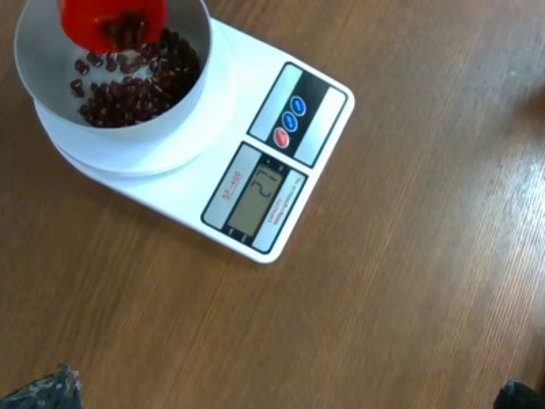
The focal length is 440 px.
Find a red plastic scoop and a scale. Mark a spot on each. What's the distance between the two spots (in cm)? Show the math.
Red plastic scoop: at (94, 19), depth ≈ 24.7 cm
Scale: at (225, 176), depth ≈ 32.2 cm
Offset in the image plane ≈ 9.9 cm
Depth offset = 32.2 − 24.7 = 7.5 cm
Total distance = √(offset in the image plane² + depth offset²) = √(9.9² + 7.5²) = 12.4 cm
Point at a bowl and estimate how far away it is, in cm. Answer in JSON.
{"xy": [45, 52], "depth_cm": 28.8}
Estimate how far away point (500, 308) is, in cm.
33.6
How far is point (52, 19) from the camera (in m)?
0.29
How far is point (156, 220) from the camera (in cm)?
33.8
